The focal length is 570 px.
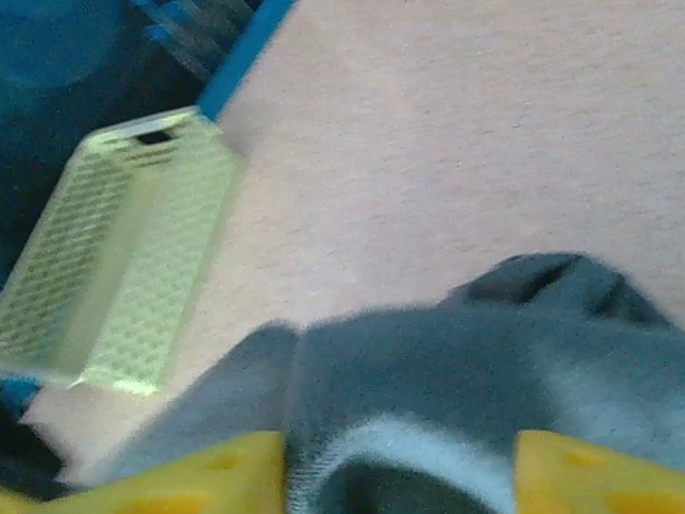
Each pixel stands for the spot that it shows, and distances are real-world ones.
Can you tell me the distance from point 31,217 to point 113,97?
17.4 cm

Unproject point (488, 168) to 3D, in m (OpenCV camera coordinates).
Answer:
(0.120, -0.072, 0.455)

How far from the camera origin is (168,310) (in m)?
0.564

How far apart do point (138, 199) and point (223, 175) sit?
168 millimetres

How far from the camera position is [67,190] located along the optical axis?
2.265ft

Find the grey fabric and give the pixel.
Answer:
[535, 375]

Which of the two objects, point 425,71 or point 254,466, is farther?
point 425,71

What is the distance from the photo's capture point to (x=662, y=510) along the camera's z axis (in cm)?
6.8

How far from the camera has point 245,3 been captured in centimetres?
79.2

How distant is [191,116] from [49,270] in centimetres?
25.0

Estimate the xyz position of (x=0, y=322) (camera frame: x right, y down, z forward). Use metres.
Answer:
(-0.361, 0.069, 0.631)

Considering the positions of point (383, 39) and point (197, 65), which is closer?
point (383, 39)

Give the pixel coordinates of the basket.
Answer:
(116,265)

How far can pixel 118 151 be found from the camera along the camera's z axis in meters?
0.711

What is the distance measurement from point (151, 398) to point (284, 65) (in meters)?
0.409

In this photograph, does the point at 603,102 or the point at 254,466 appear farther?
the point at 603,102

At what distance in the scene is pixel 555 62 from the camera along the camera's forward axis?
1.525 feet

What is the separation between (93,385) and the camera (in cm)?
62.1

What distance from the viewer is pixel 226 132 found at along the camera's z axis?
2.293 feet
